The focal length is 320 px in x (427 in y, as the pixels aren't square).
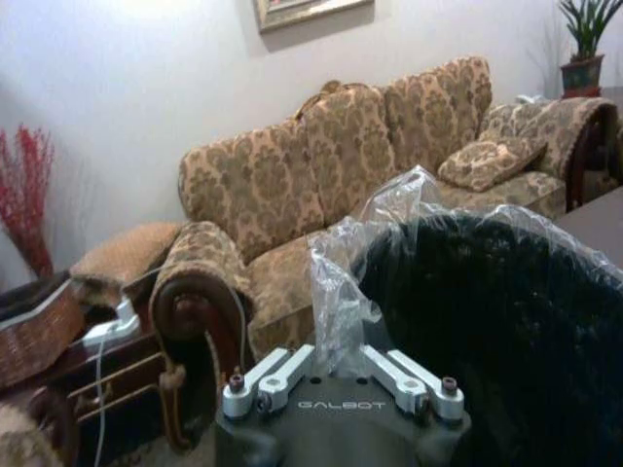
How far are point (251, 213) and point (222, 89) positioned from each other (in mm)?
662

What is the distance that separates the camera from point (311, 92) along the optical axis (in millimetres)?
2148

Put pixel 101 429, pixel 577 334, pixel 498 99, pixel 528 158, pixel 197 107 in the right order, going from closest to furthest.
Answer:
1. pixel 577 334
2. pixel 101 429
3. pixel 528 158
4. pixel 197 107
5. pixel 498 99

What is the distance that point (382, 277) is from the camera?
0.979 feet

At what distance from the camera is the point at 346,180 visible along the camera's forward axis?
193.7 centimetres

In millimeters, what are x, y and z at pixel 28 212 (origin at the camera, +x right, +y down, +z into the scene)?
(-1544, -93, 1692)

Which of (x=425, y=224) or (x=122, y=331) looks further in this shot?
(x=122, y=331)

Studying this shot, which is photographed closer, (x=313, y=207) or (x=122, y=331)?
(x=122, y=331)

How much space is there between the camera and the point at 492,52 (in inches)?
96.66

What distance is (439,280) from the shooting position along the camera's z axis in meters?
0.311

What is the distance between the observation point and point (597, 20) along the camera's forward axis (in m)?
2.311

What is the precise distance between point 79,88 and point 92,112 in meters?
0.112

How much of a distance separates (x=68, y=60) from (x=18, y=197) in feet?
2.033

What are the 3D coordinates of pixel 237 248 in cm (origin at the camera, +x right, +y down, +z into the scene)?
(-43.8, 5.3, 177.3)

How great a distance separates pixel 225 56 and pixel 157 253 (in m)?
1.008

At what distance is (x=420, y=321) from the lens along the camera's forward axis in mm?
313

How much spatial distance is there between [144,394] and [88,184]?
1103mm

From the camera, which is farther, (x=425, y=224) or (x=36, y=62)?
(x=36, y=62)

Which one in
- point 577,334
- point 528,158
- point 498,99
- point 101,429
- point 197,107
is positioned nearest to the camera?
point 577,334

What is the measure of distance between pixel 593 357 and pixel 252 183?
5.578 feet

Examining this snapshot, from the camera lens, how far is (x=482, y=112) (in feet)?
6.918

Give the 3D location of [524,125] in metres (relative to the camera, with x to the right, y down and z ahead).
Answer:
(1.204, -0.474, 1.806)

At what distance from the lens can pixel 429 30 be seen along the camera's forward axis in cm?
229.3
